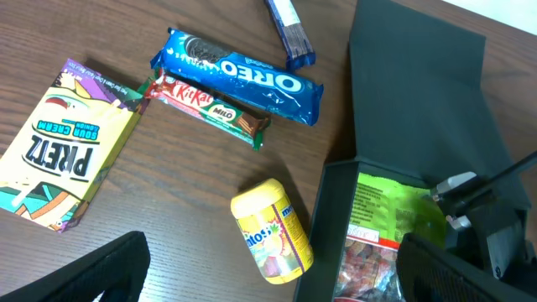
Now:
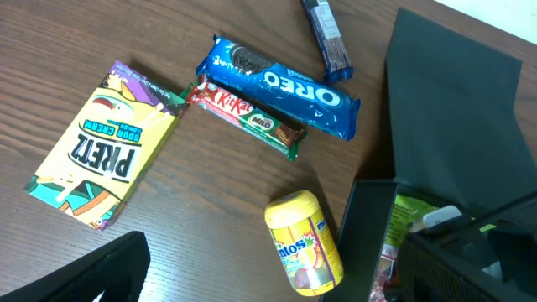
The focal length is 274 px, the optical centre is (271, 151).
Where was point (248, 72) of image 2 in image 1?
[205, 63]
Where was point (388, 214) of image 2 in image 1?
[351, 194]
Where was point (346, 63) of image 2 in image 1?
[307, 49]
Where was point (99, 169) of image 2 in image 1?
[56, 170]
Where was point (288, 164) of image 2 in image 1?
[254, 153]
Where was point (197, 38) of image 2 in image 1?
[154, 32]
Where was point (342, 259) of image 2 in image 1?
[312, 245]
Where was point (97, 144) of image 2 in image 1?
[53, 145]
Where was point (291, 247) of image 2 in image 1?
[257, 236]
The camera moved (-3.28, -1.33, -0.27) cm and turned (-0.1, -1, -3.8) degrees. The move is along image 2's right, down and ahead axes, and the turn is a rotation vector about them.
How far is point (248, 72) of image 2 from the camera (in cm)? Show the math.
Same point in image 1: (205, 63)
Lens distortion: small
With the camera's turn undone = (205, 63) rotated by (0.1, 1, 3.8) degrees = (216, 59)
Parallax in x = 216 − 248 = -32 px
Pixels from centre = 216 − 271 = -55 px
Depth = (focal length × move right − pixels from centre × move ahead) / parallax = (274 × (-3.28) − (-55) × (-0.27)) / (-32) = (-898.72 − 14.85) / (-32) = -913.57 / (-32) = 28.5 cm
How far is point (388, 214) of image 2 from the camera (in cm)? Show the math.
Same point in image 1: (351, 194)
Lens distortion: small
With the camera's turn undone = (351, 194) rotated by (0.1, 1, 3.8) degrees = (353, 199)
Parallax in x = 353 − 388 = -35 px
Pixels from centre = 353 − 271 = 82 px
Depth = (focal length × move right − pixels from centre × move ahead) / parallax = (274 × (-3.28) − 82 × (-0.27)) / (-35) = (-898.72 − (-22.14)) / (-35) = -876.58 / (-35) = 25.0 cm
